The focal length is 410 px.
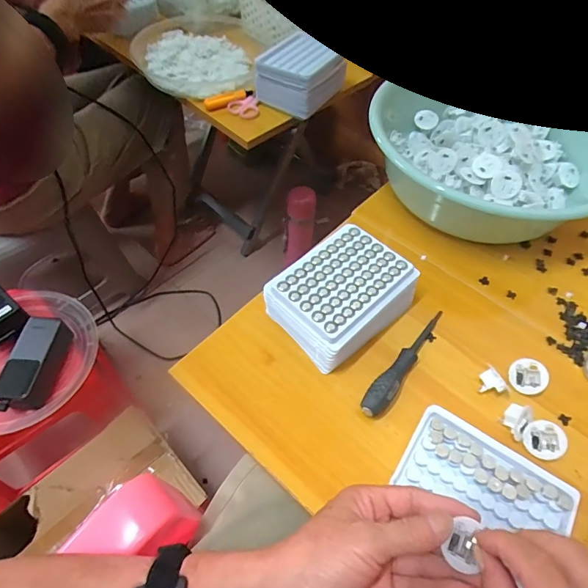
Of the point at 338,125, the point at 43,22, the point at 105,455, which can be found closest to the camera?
the point at 43,22

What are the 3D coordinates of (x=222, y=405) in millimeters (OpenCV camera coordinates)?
(-65, 102, 378)

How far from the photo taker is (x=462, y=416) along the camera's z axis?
386mm

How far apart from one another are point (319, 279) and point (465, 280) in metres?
0.180

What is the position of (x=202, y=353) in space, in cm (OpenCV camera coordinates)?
(-8.9, 5.7, 40.1)

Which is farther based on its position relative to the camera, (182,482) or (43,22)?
(182,482)

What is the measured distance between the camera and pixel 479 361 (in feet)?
1.361

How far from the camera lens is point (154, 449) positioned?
658 millimetres

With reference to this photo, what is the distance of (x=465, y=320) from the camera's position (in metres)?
0.437

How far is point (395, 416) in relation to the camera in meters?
0.382

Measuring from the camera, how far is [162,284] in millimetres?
980

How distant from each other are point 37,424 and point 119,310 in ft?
1.229

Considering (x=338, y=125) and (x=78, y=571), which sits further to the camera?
(x=338, y=125)

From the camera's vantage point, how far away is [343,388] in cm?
39.6

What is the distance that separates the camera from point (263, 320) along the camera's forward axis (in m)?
0.427

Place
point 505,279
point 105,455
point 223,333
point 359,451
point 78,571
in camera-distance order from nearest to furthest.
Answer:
point 78,571, point 359,451, point 223,333, point 505,279, point 105,455

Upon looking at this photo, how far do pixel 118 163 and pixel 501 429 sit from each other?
27.85 inches

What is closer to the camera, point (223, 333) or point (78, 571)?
point (78, 571)

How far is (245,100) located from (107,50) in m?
0.252

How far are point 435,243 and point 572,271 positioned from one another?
0.496 ft

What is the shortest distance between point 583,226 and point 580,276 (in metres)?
0.079

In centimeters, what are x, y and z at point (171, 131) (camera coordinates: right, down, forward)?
(-22.7, -30.0, 76.8)

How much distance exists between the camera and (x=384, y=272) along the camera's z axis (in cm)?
40.0
